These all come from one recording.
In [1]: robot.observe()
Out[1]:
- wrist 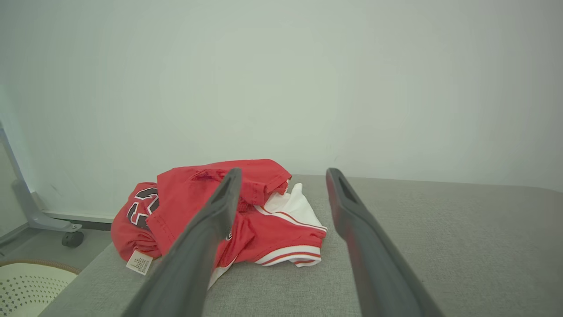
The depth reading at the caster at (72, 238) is 0.69 m.
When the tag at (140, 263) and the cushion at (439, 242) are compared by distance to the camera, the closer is the tag.
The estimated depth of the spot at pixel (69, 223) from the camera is 0.72 m.
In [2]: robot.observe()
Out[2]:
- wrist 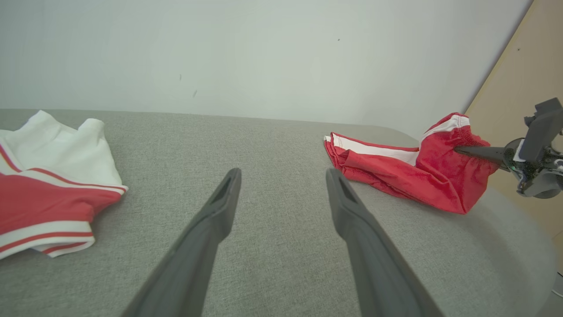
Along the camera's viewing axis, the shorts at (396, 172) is 0.32 m out.
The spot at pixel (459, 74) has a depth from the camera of 0.79 m.
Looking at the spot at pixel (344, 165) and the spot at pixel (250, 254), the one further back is the spot at pixel (344, 165).
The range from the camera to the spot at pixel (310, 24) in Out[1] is 0.51 m.
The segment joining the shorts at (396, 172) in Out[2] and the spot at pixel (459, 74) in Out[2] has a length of 0.79 m.
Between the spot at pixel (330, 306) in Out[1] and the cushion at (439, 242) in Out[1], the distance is 0.20 m.
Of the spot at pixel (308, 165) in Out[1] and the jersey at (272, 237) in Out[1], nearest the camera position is the jersey at (272, 237) in Out[1].
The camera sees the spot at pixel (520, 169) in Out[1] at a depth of 0.62 m.
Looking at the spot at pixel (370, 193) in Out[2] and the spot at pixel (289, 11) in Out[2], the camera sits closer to the spot at pixel (370, 193) in Out[2].
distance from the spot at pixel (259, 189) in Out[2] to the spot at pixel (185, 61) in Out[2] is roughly 0.37 m
